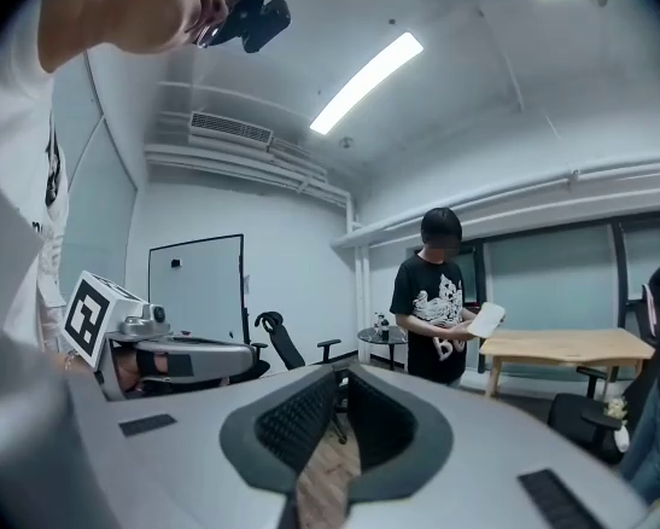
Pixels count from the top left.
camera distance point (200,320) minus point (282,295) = -1.19 m
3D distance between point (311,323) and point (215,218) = 2.01 m
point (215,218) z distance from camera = 2.13 m
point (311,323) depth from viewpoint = 2.70 m
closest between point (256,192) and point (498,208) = point (498,208)
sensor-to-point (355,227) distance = 2.83 m
